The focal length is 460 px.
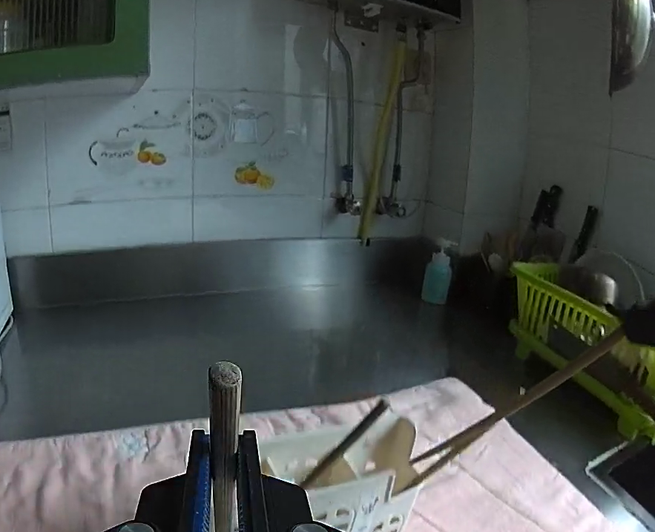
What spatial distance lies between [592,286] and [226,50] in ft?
3.01

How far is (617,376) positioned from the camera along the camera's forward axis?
662 millimetres

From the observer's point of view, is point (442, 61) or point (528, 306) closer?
point (528, 306)

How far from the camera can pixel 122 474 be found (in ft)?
1.43

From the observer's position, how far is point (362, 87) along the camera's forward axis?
1111 millimetres

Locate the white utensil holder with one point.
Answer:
(359, 505)

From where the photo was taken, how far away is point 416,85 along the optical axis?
116.3 cm

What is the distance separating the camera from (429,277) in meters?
1.16

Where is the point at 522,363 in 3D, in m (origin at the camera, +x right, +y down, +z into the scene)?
(0.412, 0.183, 0.876)

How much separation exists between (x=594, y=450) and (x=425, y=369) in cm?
34.6

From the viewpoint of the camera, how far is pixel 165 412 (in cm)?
58.1

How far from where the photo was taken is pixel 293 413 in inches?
23.76

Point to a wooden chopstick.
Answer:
(224,443)

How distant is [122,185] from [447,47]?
2.983 feet

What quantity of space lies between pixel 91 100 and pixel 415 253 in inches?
36.54

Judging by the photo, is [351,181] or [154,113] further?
[351,181]

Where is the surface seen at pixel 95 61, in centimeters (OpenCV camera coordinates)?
(-32.2, -31.7, 56.9)

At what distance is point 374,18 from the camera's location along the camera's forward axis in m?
1.06

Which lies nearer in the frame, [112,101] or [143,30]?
[143,30]
